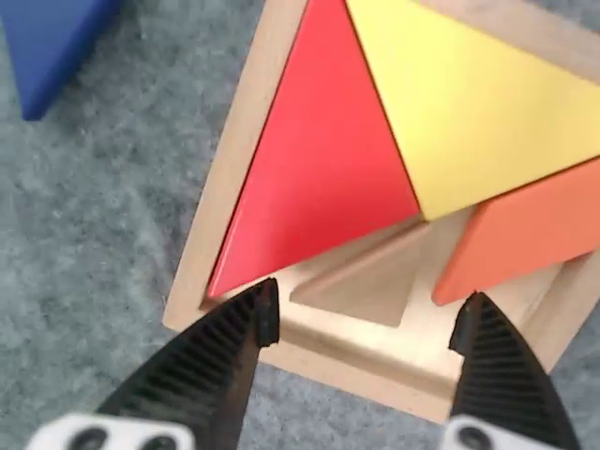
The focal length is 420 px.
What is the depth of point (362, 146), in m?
0.116
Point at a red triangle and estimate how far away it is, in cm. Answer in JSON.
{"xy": [328, 183], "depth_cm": 11.9}
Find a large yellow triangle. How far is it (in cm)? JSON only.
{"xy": [488, 119], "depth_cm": 11.3}
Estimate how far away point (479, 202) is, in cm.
12.0
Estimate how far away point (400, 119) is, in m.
0.114
